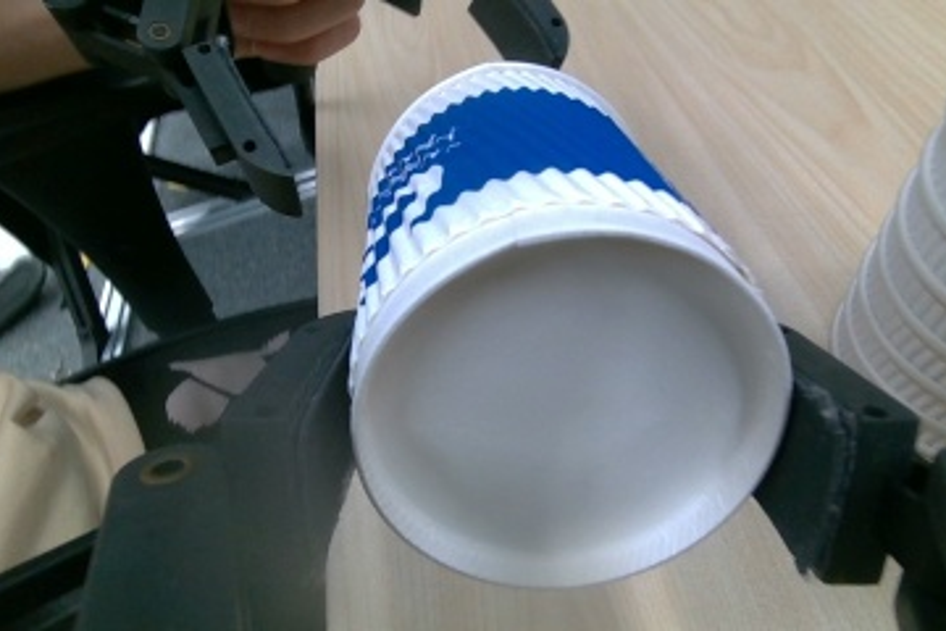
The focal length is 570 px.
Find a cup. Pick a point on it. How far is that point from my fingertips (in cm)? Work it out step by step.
Where the fingertips would meet: pixel (533, 348), depth ≈ 11.2 cm
Cup: pixel (563, 395), depth ≈ 7.3 cm
Forward = object depth - fingertip depth = 7.3 - 11.2 = -3.9 cm
Right of the fingertips ≈ 0.1 cm
Down from the fingertips ≈ 0.4 cm
Total distance = √(forward² + right² + down²) = √((-3.9)² + 0.1² + 0.4²) = 3.9 cm
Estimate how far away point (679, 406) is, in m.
0.074
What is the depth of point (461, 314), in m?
0.066
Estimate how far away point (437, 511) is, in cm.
7.7
